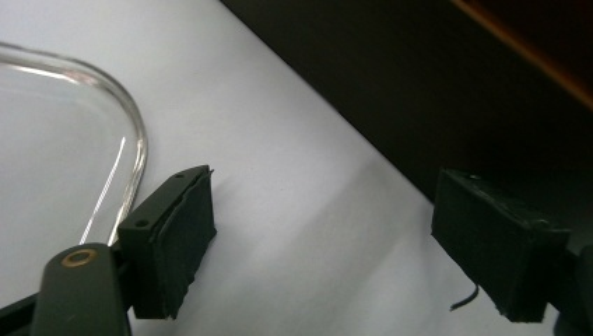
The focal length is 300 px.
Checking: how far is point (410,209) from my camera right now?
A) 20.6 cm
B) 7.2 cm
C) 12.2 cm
C
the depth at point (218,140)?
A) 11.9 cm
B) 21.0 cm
A
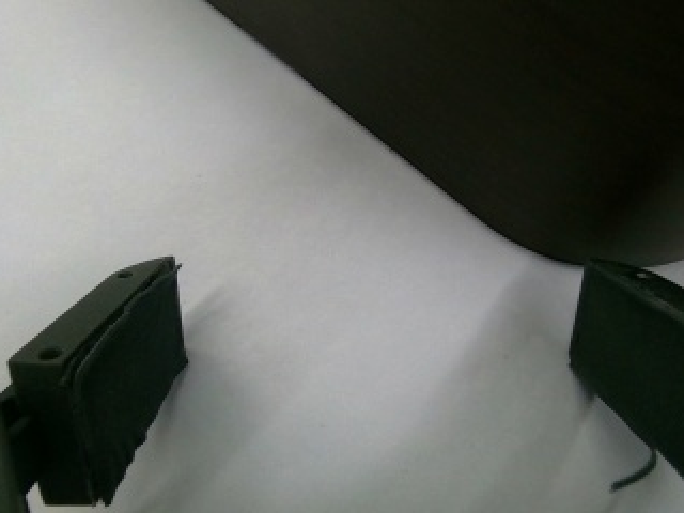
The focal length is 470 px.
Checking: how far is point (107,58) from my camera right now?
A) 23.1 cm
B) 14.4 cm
B
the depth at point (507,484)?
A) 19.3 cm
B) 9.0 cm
B
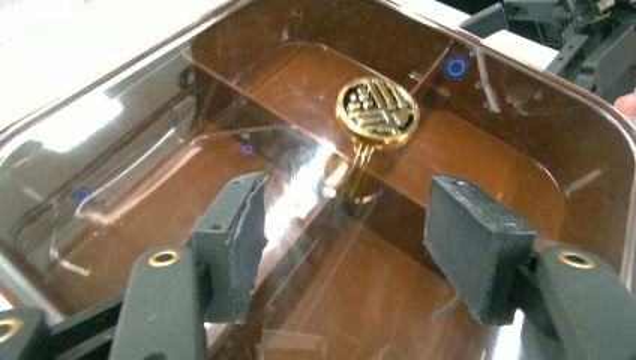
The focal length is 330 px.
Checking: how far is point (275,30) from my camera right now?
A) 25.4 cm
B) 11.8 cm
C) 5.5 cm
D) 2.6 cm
A
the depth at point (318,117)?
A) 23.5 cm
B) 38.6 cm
A
